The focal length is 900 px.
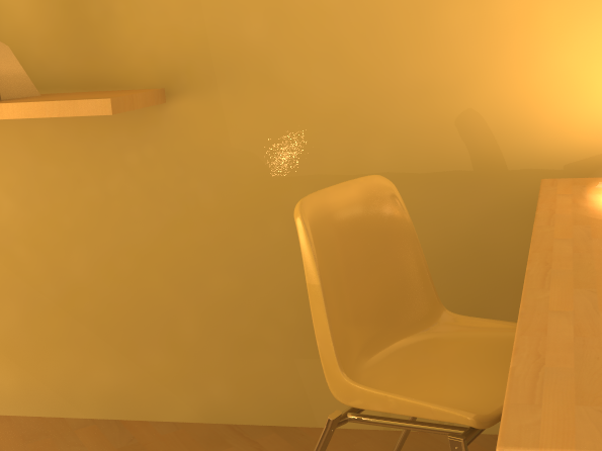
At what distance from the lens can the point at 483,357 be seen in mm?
1854

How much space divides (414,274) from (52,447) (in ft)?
4.04

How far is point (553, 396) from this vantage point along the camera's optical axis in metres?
0.93

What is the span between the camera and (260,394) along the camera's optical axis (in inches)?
103

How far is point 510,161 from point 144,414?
4.31 ft

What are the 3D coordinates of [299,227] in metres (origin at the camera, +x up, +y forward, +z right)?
(0.00, 1.74, 0.00)

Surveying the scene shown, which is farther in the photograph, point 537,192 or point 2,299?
point 2,299

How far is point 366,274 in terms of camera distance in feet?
6.30

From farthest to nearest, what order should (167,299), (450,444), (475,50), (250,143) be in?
(167,299)
(250,143)
(475,50)
(450,444)

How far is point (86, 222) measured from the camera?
8.67 feet

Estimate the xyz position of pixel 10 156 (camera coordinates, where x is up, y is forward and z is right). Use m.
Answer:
(0.20, 2.66, -0.84)

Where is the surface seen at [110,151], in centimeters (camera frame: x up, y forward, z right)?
(21, 257, -53)

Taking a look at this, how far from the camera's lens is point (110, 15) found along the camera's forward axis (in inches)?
97.5

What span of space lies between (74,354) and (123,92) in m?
0.83

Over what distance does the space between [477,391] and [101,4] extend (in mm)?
1495

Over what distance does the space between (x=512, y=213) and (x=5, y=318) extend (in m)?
1.54

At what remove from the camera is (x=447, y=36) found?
222cm

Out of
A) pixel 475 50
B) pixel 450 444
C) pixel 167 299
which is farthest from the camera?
pixel 167 299

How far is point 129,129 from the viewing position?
8.33ft

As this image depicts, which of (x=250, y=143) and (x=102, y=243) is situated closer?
(x=250, y=143)

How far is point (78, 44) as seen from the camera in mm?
2523

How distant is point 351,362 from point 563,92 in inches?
35.0

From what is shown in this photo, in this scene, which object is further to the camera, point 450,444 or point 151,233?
point 151,233
